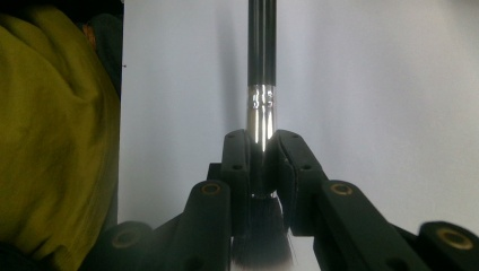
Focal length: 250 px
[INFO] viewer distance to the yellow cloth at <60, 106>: 24.1 cm.
